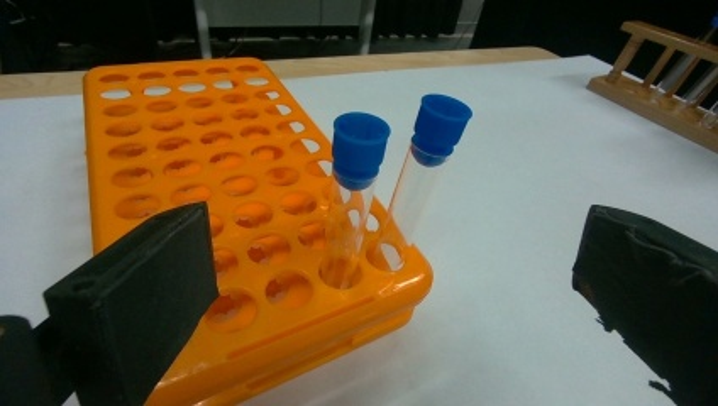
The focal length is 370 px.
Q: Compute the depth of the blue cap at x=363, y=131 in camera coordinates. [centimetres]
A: Roughly 11 centimetres from the viewpoint.
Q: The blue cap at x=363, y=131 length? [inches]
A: around 1 inch
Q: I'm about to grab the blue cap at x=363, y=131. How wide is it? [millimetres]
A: Probably around 15 millimetres.
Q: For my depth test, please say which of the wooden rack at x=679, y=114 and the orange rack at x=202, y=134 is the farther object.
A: The wooden rack, I'd say.
